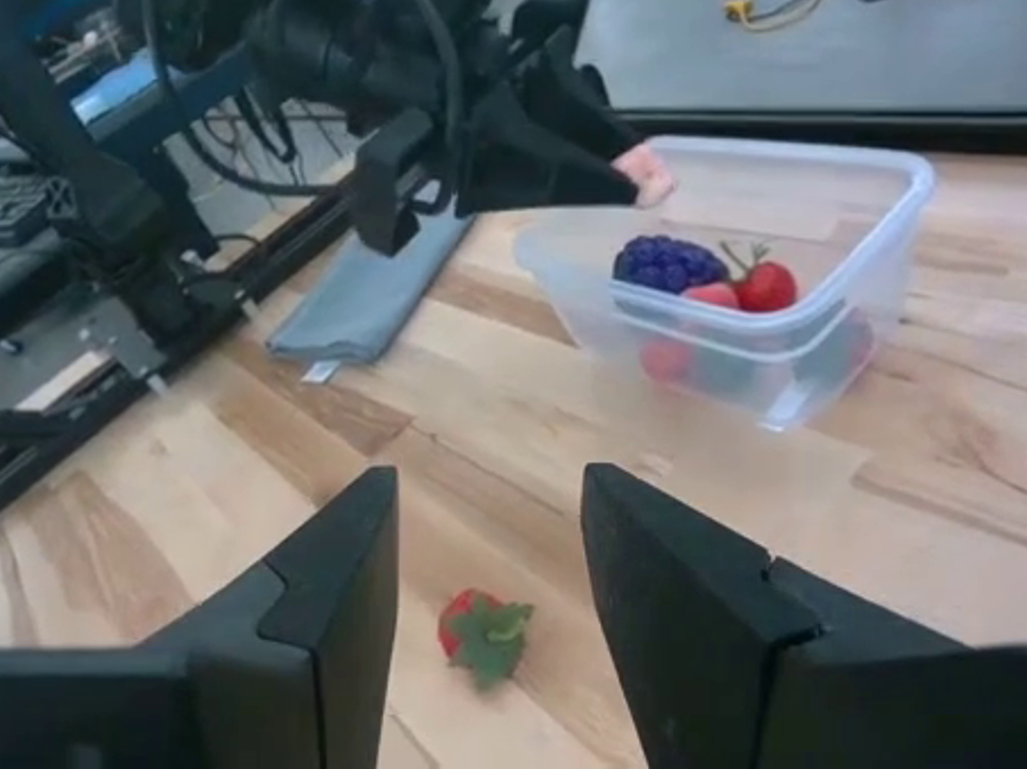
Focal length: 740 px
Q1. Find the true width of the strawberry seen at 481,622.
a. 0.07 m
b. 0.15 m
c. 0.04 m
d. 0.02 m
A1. c

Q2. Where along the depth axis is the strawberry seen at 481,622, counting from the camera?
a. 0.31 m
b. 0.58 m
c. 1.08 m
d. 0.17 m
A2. a

